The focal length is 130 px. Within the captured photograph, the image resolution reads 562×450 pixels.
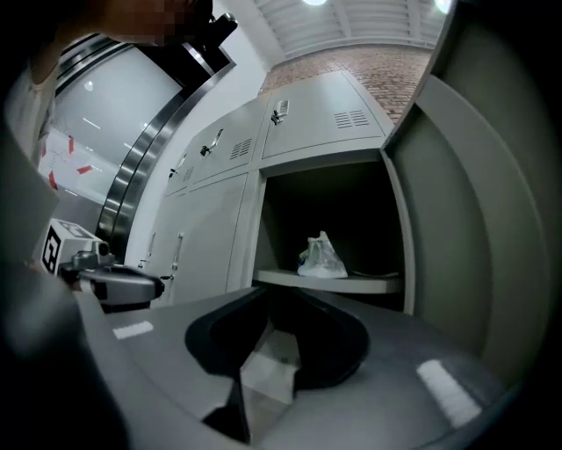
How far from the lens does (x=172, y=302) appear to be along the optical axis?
0.899ft

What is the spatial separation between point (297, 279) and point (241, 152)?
1.115 feet

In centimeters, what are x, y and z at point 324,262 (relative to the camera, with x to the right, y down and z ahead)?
(7.6, 6.9, 22.1)

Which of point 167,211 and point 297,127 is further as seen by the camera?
point 167,211

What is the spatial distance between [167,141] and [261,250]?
0.820 m

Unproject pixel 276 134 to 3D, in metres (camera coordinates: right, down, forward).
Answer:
(-0.012, -0.219, 0.295)

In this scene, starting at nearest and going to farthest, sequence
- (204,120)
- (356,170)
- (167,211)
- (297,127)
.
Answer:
(356,170) < (297,127) < (167,211) < (204,120)

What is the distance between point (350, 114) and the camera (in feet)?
0.728

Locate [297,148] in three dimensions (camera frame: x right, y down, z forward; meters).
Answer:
(0.034, -0.152, 0.252)

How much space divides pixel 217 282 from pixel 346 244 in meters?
0.427

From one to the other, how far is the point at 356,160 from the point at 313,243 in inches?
6.85

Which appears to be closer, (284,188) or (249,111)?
(284,188)

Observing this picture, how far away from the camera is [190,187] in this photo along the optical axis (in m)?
0.400

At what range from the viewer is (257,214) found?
0.260m

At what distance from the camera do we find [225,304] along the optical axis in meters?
0.065

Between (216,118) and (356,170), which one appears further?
(216,118)

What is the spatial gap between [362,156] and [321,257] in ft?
0.644

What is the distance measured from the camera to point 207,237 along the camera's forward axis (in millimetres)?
281

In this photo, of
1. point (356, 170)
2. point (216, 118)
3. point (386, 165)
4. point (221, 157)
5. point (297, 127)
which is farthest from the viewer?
point (216, 118)

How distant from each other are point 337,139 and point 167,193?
2.345 ft

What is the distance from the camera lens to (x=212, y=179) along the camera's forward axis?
13.67 inches

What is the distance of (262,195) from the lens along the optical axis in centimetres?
27.4

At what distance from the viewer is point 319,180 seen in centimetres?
28.8
